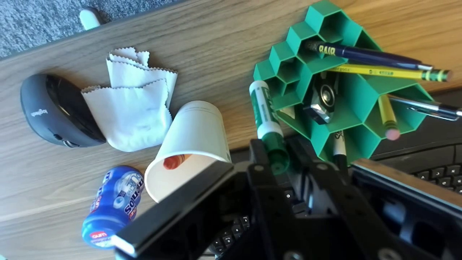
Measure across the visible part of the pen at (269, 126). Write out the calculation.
True size ≈ 1.6 cm
Opposite edges: (257, 131), (279, 123)
Apparent size = √((279 - 257)² + (131 - 123)²) = 23 px
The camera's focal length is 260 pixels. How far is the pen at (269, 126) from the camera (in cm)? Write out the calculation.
Distance from the camera = focal length · true size / apparent size = 260 · 1.6 / 23 = 18.1 cm
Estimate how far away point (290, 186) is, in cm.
35.4
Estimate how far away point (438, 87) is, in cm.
30.4
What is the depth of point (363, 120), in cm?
23.0
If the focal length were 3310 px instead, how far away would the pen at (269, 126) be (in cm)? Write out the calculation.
Distance from the camera = focal length · true size / apparent size = 3310 · 1.6 / 23 = 230.3 cm
